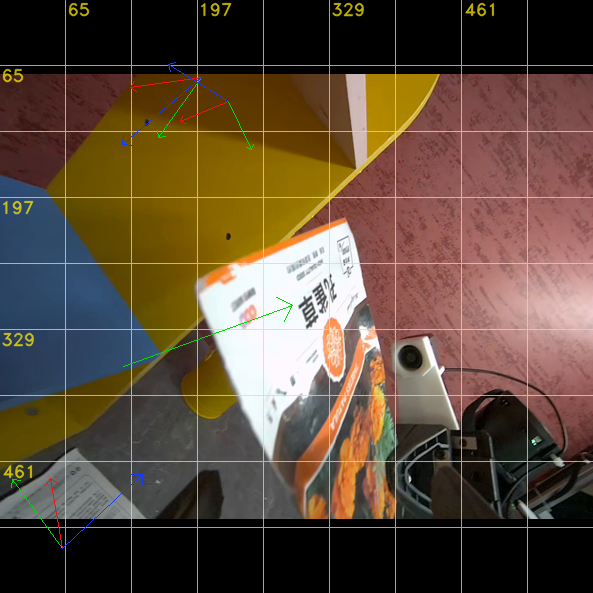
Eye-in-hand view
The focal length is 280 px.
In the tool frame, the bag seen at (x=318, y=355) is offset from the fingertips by 0.1 inches to the left, 1.3 inches up and 0.9 inches forward.
